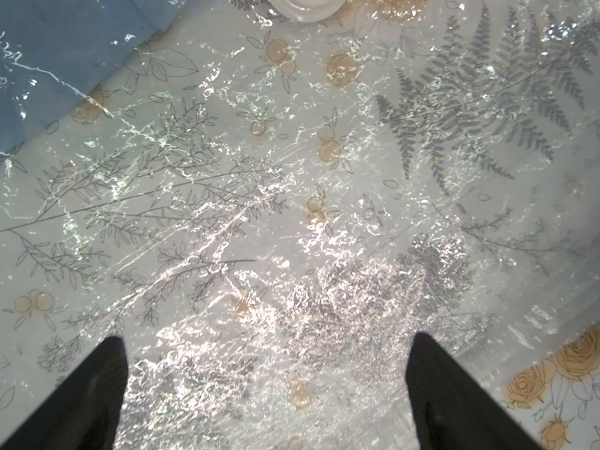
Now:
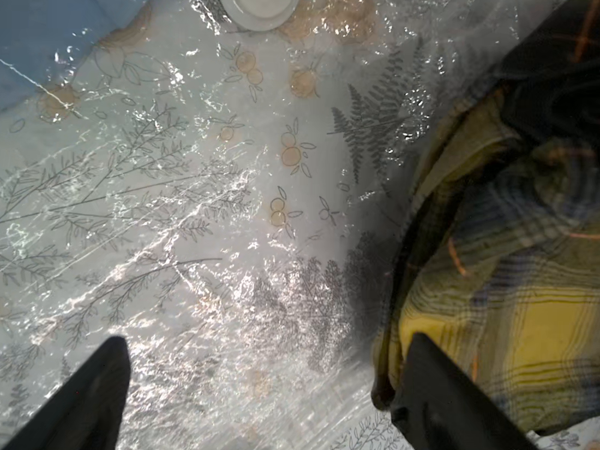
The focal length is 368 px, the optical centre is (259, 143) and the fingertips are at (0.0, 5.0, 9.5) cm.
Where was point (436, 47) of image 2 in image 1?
[506, 17]
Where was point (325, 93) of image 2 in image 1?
[368, 79]
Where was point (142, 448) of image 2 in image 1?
out of view
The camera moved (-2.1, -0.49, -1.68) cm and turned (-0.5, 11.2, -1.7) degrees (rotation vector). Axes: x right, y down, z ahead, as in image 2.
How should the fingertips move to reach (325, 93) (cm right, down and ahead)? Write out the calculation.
Match in image 1: (368, 79)
Lens distortion: small
Corrected for the turn = (368, 79) rotated by (0.5, -11.2, 1.7) degrees = (295, 80)
Parallax in x = 295 − 325 = -30 px
Pixels from centre = 295 − 259 = 36 px
Depth = (focal length × move right − pixels from centre × move ahead) ÷ parallax = (368 × (-2.1) − 36 × (-1.68)) ÷ (-30) = (-772.8 − (-60.48)) ÷ (-30) = -712.32 ÷ (-30) = 23.7 cm
Right of the camera ≈ 4.3 cm
Down from the camera ≈ -3.0 cm
Offset = (right, down, depth) − fingertips = (4.3, -3.0, 23.7) − (0.0, 5.0, 9.5) = (4.3, -8.0, 14.2) cm
Between the fingers? no
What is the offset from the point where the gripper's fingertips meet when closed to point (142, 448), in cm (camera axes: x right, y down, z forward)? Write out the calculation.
Match in image 1: out of view, so can't triangulate
Depth by eye ≈ 20.3 cm
Right of the camera ≈ -6.5 cm
Down from the camera ≈ 15.8 cm
Offset = (right, down, depth) − fingertips = (-6.5, 15.8, 20.3) − (0.0, 5.0, 9.5) = (-6.5, 10.8, 10.8) cm
Between the fingers? no
